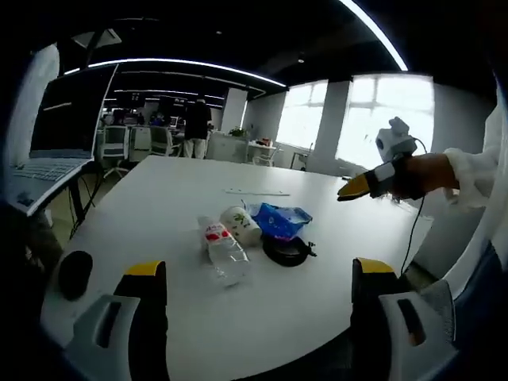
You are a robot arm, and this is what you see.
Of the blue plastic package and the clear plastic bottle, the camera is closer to the clear plastic bottle.
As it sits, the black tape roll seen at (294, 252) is 0.7 inches tall.
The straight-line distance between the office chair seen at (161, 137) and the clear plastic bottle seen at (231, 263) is 111.1 inches.
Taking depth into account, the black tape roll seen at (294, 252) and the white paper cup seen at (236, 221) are 5.8 inches apart.
